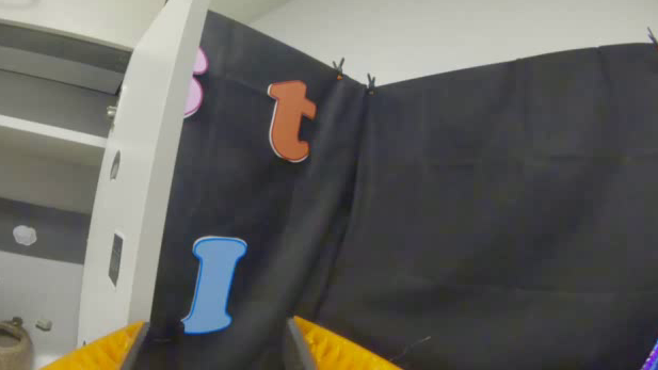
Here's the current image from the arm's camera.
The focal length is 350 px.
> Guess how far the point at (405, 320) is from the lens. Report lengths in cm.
88.6 centimetres, roughly.
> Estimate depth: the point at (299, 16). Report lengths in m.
Depth: 2.357 metres.
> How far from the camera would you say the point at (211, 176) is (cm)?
78.9 centimetres.
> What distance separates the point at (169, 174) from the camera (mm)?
Depth: 187 millimetres.
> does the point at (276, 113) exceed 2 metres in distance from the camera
No.
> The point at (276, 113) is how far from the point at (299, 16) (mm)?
I'd say 1871 millimetres.
